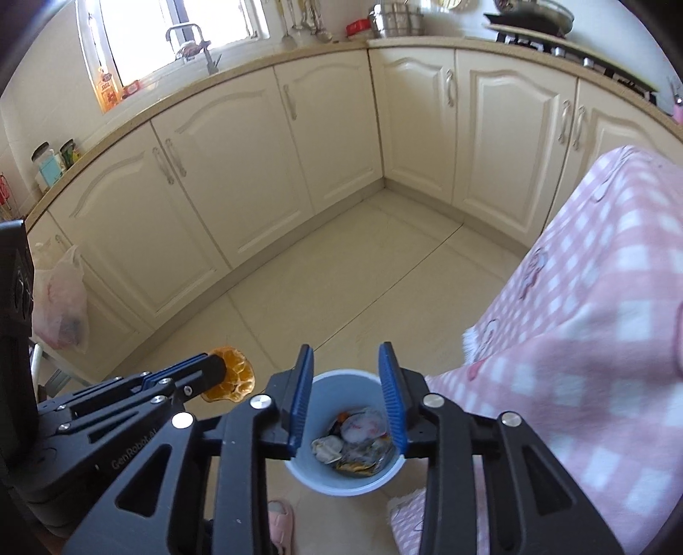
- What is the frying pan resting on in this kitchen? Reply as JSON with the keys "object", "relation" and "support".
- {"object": "frying pan", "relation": "on", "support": "gas stove"}
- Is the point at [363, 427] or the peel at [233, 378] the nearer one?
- the peel
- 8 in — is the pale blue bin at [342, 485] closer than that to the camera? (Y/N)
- N
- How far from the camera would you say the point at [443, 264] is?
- 37.4 in
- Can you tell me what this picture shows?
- A robot's black grippers reach into a kitchen with cream cabinets, one holding a piece of orange peel near a bin of rubbish, with a pink and white checked cloth to the right.
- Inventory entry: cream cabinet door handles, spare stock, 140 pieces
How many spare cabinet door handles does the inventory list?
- 140 pieces
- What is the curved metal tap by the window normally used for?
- Running water for washing
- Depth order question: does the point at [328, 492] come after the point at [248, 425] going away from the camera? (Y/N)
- Y
